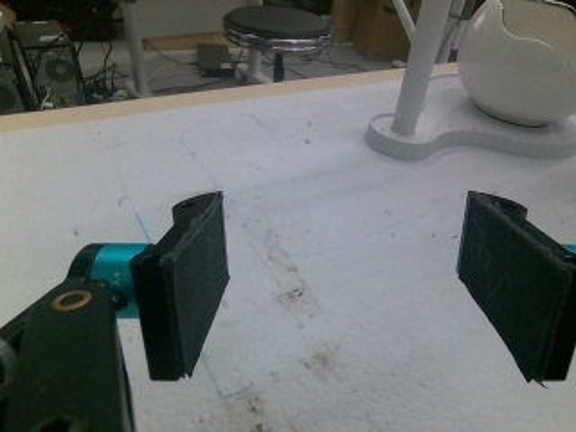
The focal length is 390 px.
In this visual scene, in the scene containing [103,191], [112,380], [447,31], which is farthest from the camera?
[447,31]

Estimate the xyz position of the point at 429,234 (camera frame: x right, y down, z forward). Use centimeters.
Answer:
(9.0, 1.2, 24.3)

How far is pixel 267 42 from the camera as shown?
1013 mm

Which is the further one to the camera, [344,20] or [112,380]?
[344,20]

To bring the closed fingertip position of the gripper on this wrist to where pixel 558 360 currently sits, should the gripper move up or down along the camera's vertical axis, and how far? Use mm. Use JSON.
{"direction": "down", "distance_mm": 20}

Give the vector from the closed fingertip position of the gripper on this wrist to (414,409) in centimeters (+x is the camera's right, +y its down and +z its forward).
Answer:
(3.6, 7.2, 4.4)

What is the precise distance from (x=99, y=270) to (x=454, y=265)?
0.196 m

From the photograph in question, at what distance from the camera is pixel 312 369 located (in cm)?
16.7

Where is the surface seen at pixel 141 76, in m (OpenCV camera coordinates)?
(-0.611, -0.584, 1.665)

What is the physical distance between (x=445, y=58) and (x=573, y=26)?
6.773 feet

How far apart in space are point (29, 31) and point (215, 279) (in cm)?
169.2

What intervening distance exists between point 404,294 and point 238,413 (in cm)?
10.2

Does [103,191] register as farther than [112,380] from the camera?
Yes

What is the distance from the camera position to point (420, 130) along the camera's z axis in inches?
13.00

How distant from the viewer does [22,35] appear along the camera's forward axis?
1358 millimetres

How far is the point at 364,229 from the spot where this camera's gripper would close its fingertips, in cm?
13.4

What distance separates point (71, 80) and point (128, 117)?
1284 millimetres

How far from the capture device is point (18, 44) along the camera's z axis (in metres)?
1.296

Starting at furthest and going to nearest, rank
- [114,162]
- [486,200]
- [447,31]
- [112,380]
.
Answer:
[447,31] → [114,162] → [486,200] → [112,380]

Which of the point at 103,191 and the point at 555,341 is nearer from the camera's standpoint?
the point at 555,341

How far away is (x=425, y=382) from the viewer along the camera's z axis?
0.166 meters

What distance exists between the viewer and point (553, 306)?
70mm

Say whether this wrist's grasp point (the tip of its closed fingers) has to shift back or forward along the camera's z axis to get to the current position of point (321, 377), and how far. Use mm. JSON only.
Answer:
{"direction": "forward", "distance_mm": 53}

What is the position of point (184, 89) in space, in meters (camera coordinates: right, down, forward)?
(-0.502, -0.619, 1.934)

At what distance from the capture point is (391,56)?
8.400 ft

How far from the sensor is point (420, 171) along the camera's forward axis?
0.991 feet

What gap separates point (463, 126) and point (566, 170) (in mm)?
94
